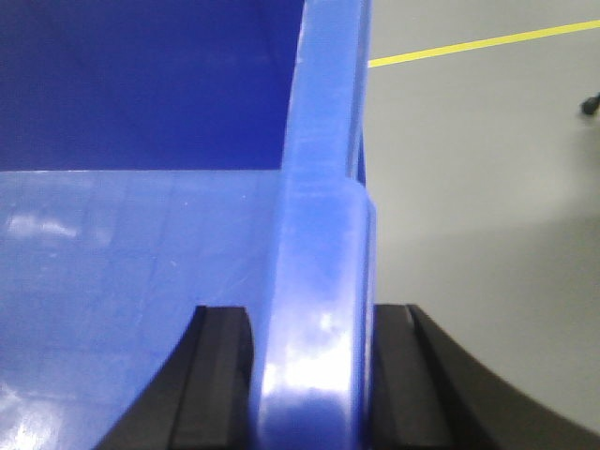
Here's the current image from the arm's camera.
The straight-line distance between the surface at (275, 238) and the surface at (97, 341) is 22 cm.
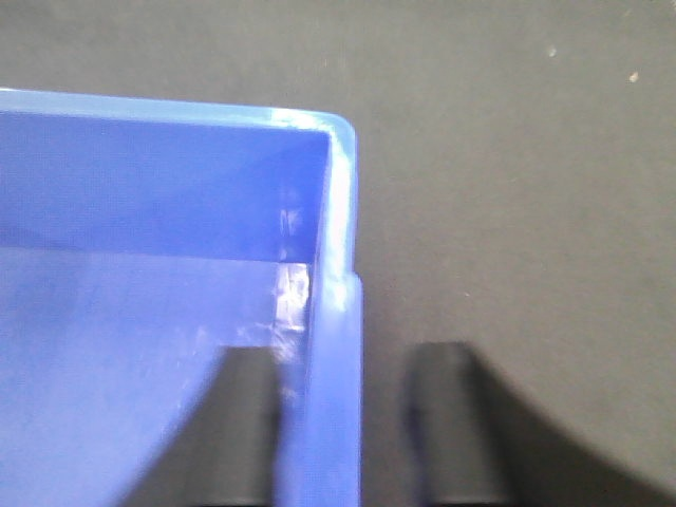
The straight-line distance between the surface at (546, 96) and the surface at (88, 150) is 48 cm.
